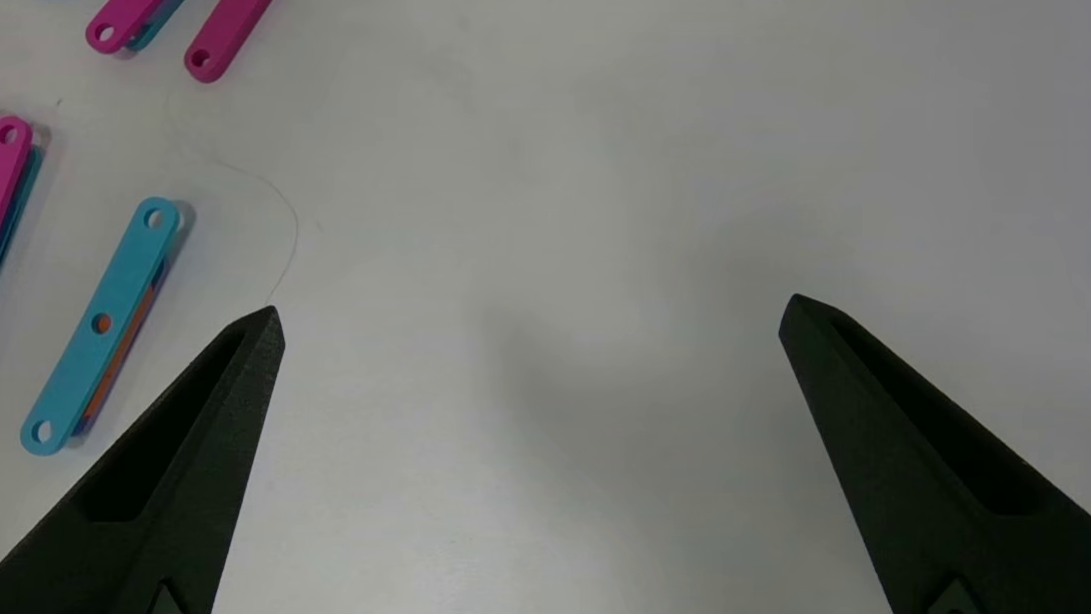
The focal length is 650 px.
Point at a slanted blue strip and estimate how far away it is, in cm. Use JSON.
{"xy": [150, 236], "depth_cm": 27.8}
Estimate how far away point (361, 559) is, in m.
0.252
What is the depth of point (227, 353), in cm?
10.8
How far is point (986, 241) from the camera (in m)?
0.245
